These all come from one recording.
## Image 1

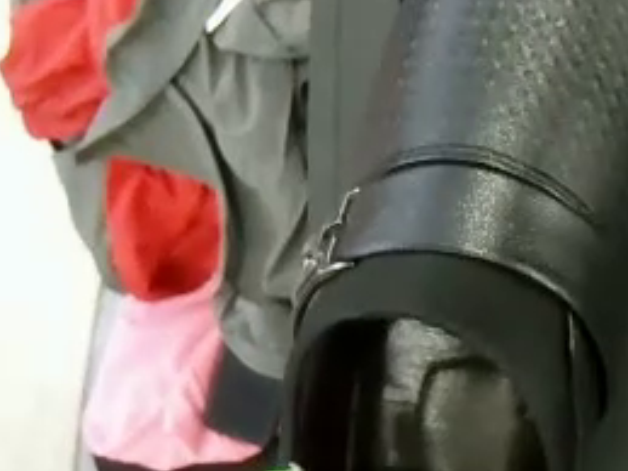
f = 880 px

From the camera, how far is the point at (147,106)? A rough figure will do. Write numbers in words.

Six hundred fifty-one millimetres

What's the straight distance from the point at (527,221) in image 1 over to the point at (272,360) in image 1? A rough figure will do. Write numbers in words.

Five hundred sixteen millimetres

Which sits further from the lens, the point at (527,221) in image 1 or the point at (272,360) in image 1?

The point at (272,360) in image 1

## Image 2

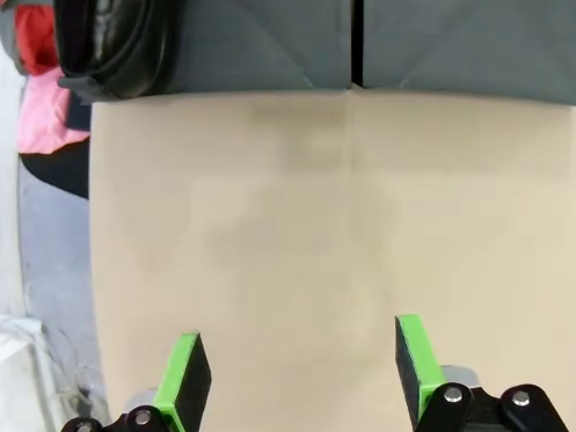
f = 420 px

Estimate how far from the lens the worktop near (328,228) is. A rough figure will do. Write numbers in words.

Three hundred seventy-three millimetres

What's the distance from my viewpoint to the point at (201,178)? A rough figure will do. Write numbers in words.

Three hundred seventy-six millimetres

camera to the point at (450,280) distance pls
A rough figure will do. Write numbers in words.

Three hundred seventy millimetres

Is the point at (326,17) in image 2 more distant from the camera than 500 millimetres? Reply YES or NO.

NO

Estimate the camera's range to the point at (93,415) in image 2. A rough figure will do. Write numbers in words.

One thousand four hundred thirty-eight millimetres

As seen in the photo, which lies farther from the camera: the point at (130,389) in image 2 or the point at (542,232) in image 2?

The point at (130,389) in image 2

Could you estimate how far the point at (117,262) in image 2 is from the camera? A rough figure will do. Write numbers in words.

Three hundred ninety-three millimetres

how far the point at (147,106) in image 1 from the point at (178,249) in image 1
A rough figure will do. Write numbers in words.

One hundred seventy-two millimetres

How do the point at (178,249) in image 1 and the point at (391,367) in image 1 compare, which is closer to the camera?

The point at (391,367) in image 1

